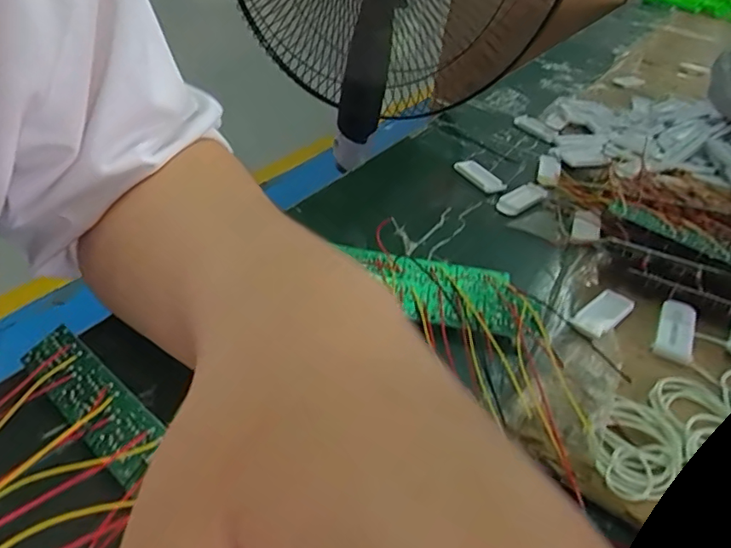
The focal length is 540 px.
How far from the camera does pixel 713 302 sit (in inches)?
13.97

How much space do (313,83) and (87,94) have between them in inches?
19.13

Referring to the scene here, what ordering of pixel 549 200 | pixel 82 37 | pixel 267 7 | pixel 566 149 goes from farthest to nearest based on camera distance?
pixel 267 7, pixel 566 149, pixel 549 200, pixel 82 37

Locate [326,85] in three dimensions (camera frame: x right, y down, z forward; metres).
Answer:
(-0.047, -0.229, 0.650)

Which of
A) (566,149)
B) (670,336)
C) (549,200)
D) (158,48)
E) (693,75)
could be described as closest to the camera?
(158,48)

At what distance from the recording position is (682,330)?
0.341 meters

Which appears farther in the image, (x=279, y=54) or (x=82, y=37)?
(x=279, y=54)

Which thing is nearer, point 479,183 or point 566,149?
point 479,183

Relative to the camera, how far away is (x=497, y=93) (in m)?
0.716

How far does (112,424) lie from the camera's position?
0.236m

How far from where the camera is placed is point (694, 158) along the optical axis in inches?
22.26

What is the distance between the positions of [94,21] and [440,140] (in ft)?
1.342

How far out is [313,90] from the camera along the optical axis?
694 mm

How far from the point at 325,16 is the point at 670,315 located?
1.433 ft

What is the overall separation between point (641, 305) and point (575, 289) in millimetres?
43

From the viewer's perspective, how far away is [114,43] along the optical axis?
0.224 meters

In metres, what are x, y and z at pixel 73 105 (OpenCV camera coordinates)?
(-0.118, -0.068, 0.216)

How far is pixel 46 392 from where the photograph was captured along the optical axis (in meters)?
0.251

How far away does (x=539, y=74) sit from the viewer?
82.9cm

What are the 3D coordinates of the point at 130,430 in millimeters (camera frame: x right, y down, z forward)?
(-102, 68, 233)

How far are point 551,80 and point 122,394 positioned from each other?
76.6 centimetres

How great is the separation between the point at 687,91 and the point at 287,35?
2.098ft

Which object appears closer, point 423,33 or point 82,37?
point 82,37
